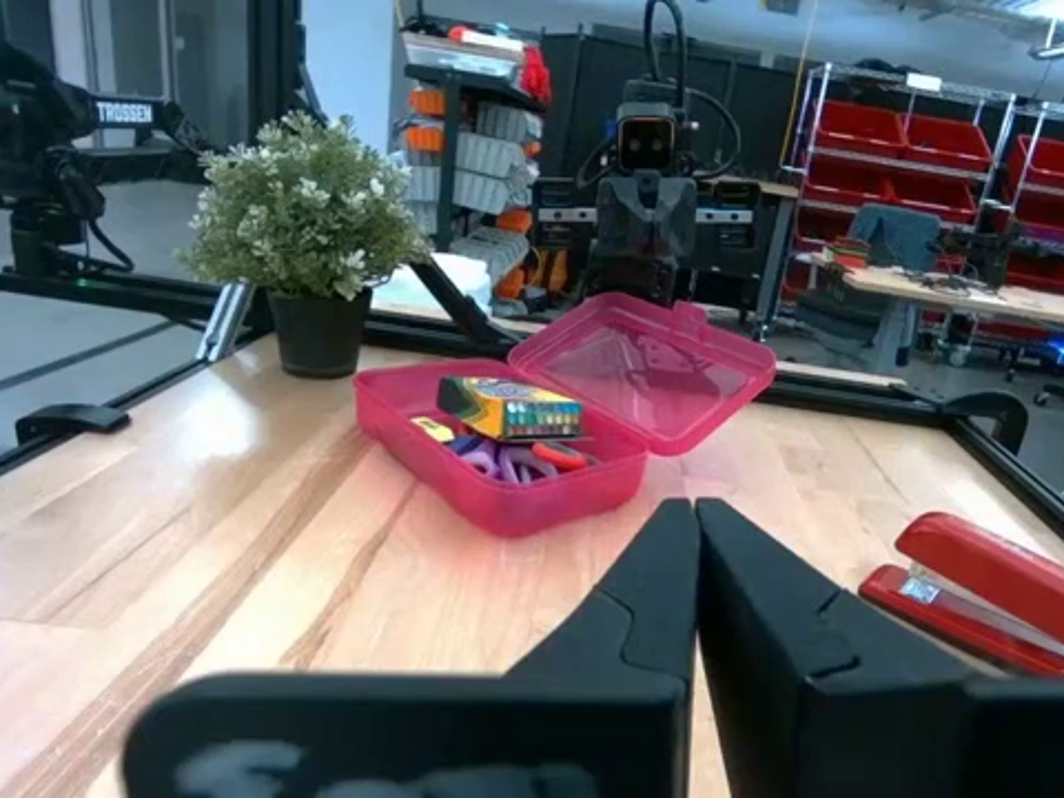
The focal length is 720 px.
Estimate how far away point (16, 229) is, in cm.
71.2
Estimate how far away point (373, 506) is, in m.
0.453
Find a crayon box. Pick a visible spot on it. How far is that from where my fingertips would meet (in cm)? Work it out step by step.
Where the fingertips would meet: pixel (687, 522), depth ≈ 10.9 cm
Crayon box: pixel (510, 408), depth ≈ 50.1 cm
Ahead = object depth - fingertip depth = 50.1 - 10.9 = 39.2 cm
Right of the fingertips ≈ -8.5 cm
Down from the fingertips ≈ -1.2 cm
Total distance = √(ahead² + right² + down²) = √(39.2² + (-8.5)² + (-1.2)²) = 40.1 cm
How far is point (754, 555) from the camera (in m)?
0.084
